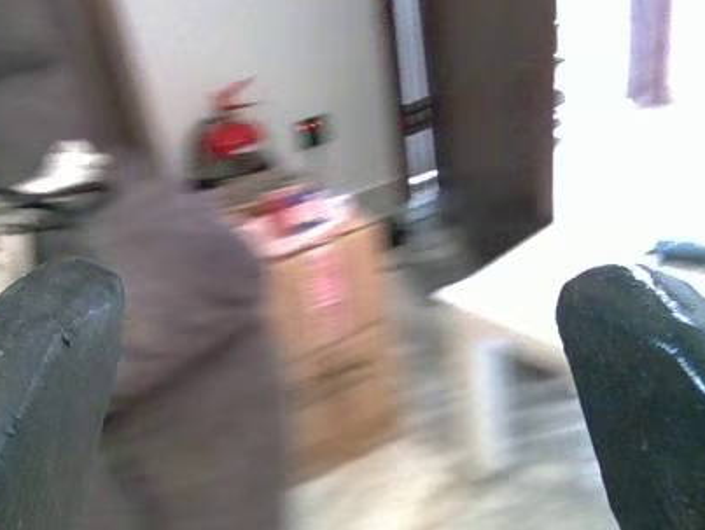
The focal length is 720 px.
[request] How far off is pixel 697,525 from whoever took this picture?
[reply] 74 mm
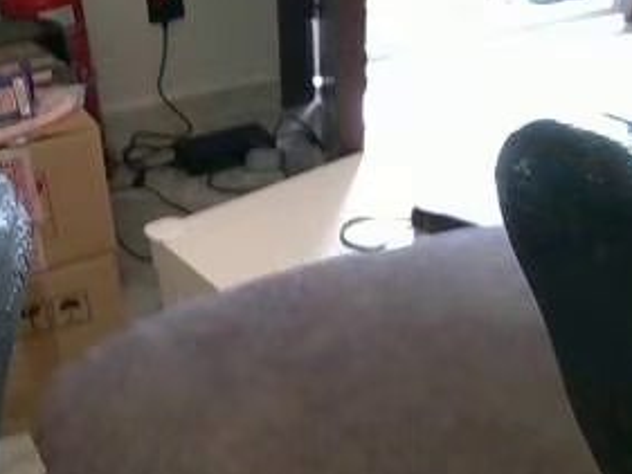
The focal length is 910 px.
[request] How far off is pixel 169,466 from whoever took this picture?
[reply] 391 mm
